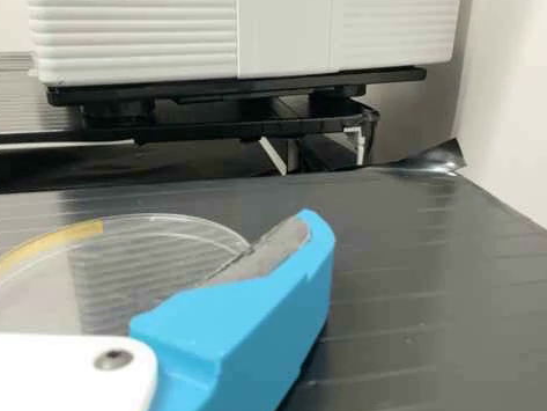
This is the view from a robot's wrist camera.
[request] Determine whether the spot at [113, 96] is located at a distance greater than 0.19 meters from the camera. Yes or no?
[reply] Yes
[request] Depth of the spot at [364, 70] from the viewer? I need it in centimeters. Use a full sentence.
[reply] The camera is separated from the spot at [364, 70] by 46.0 centimeters.
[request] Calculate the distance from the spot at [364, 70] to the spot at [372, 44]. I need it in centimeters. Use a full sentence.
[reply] The vector from the spot at [364, 70] to the spot at [372, 44] has a length of 3.7 centimeters.
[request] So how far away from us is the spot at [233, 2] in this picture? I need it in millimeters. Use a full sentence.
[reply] The camera sees the spot at [233, 2] at a depth of 368 millimeters.
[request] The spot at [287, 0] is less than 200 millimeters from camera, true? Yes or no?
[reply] No
